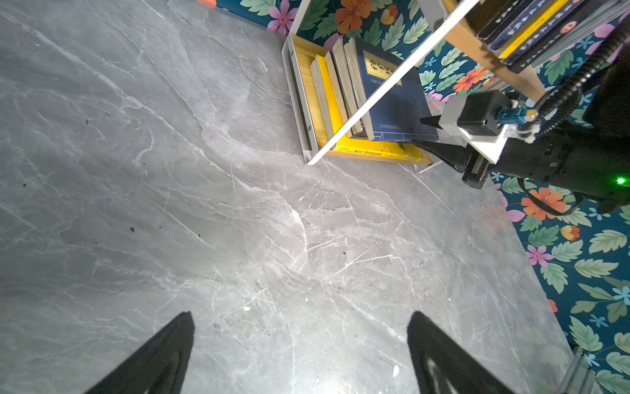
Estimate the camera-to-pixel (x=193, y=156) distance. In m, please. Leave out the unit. 0.246
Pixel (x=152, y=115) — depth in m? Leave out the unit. 0.238
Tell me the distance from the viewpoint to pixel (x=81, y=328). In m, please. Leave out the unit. 0.162
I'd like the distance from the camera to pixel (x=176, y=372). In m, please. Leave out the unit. 0.082
